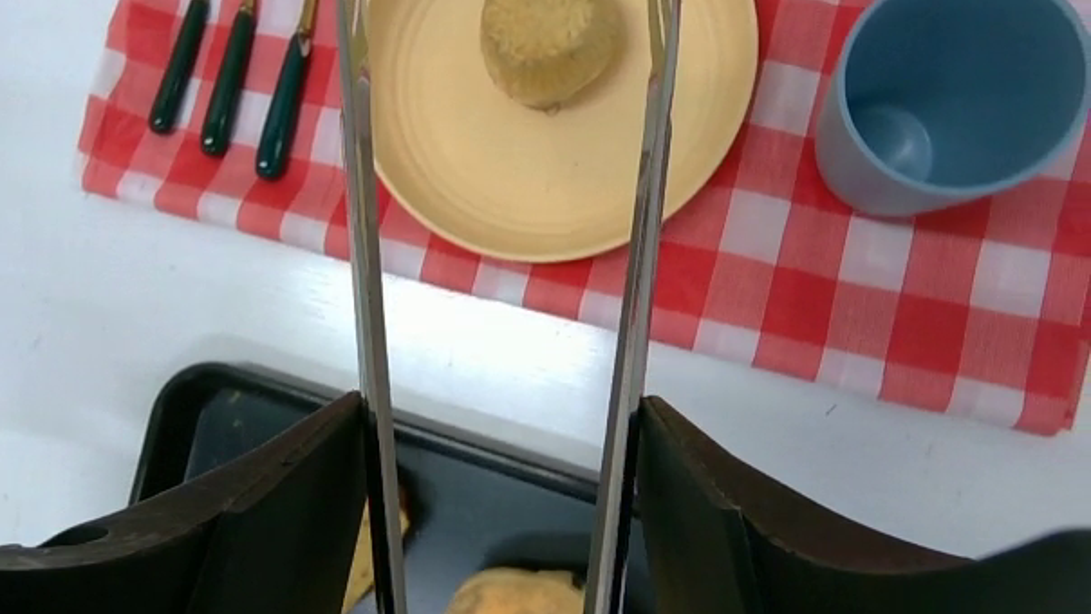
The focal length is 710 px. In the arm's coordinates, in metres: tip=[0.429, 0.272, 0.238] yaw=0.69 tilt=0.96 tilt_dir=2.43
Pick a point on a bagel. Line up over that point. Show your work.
Bagel: pixel (551, 18)
Where the gripper would land: (617, 388)
Offset right in the picture ≈ -0.023 m
Offset up in the picture ≈ 0.165 m
Picture right, in the arm's axes = (cos(yaw), sin(yaw)) = (cos(0.69), sin(0.69)) = (0.771, 0.637)
Picture up, in the arm's axes = (-sin(yaw), cos(yaw)) = (-0.637, 0.771)
Move = offset right * picture right + offset up * picture up = -0.023 * (0.771, 0.637) + 0.165 * (-0.637, 0.771) = (-0.123, 0.113) m
Target = tip + move = (0.429, 0.272) + (-0.123, 0.113) = (0.306, 0.385) m
Distance to move = sqrt((-0.123)^2 + 0.113^2) = 0.167 m
Lined up before the move (within 0.02 m)? 0.167 >= 0.02, so no
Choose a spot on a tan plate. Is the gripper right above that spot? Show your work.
Tan plate: pixel (515, 181)
Where the gripper would land: (617, 388)
Offset right in the picture ≈ -0.050 m
Offset up in the picture ≈ 0.104 m
Picture right, in the arm's axes = (cos(yaw), sin(yaw)) = (cos(0.69), sin(0.69)) = (0.771, 0.637)
Picture up, in the arm's axes = (-sin(yaw), cos(yaw)) = (-0.637, 0.771)
Move = offset right * picture right + offset up * picture up = -0.050 * (0.771, 0.637) + 0.104 * (-0.637, 0.771) = (-0.105, 0.048) m
Target = tip + move = (0.429, 0.272) + (-0.105, 0.048) = (0.324, 0.320) m
Distance to move = sqrt((-0.105)^2 + 0.048^2) = 0.115 m
Lined up (within 0.02 m)? 0.115 >= 0.02, so no
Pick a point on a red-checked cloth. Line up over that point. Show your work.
Red-checked cloth: pixel (952, 311)
Where the gripper would land: (617, 388)
Offset right in the picture ≈ 0.151 m
Offset up in the picture ≈ 0.036 m
Picture right, in the arm's axes = (cos(yaw), sin(yaw)) = (cos(0.69), sin(0.69)) = (0.771, 0.637)
Picture up, in the arm's axes = (-sin(yaw), cos(yaw)) = (-0.637, 0.771)
Move = offset right * picture right + offset up * picture up = 0.151 * (0.771, 0.637) + 0.036 * (-0.637, 0.771) = (0.093, 0.124) m
Target = tip + move = (0.429, 0.272) + (0.093, 0.124) = (0.522, 0.396) m
Distance to move = sqrt(0.093^2 + 0.124^2) = 0.155 m
Lined up before the move (within 0.02 m)? 0.155 >= 0.02, so no
